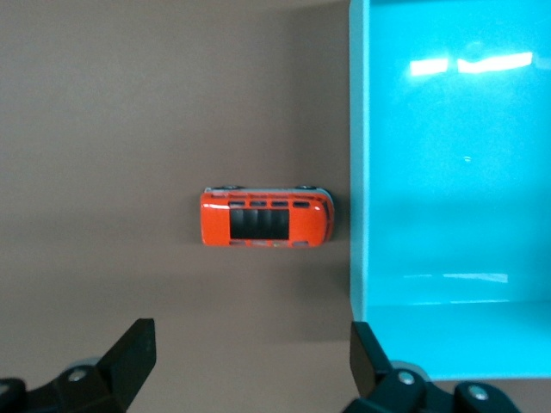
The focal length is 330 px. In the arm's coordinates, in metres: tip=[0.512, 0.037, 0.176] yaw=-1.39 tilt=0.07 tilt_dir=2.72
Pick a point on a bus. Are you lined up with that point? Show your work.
Bus: at (267, 218)
Spot straight below the gripper: (272, 236)
Error right in the image ≈ -0.002 m
Error up in the image ≈ 0.029 m
Image right, in the arm's axes = (cos(yaw), sin(yaw)) = (cos(-1.39), sin(-1.39)) = (0.180, -0.984)
Image up, in the arm's axes = (-sin(yaw), cos(yaw)) = (0.984, 0.180)
Move = error right × image right + error up × image up = -0.002 × (0.180, -0.984) + 0.029 × (0.984, 0.180) = (0.028, 0.007) m
New position = tip + move = (0.512, 0.037) + (0.028, 0.007) = (0.540, 0.044) m
Distance to move = √(0.028² + 0.007²) = 0.029 m
Lined up (within 0.02 m)? 0.029 ≥ 0.02, so no
